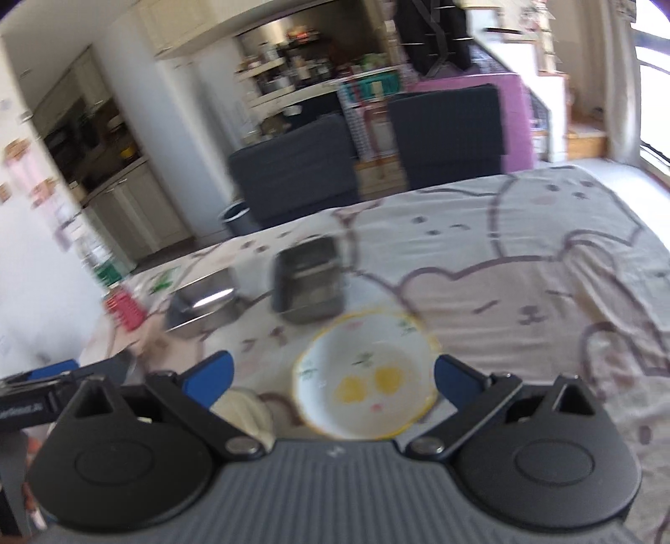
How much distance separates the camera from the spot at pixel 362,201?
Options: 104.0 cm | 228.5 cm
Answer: 104.0 cm
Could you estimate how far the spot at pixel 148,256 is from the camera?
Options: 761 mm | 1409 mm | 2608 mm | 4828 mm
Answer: 2608 mm
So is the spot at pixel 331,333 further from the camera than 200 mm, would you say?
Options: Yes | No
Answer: Yes
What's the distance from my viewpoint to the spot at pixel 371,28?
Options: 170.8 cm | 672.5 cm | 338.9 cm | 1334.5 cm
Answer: 170.8 cm
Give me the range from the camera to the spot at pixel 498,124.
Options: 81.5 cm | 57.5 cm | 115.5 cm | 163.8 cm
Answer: 81.5 cm
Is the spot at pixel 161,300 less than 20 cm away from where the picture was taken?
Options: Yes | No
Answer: No
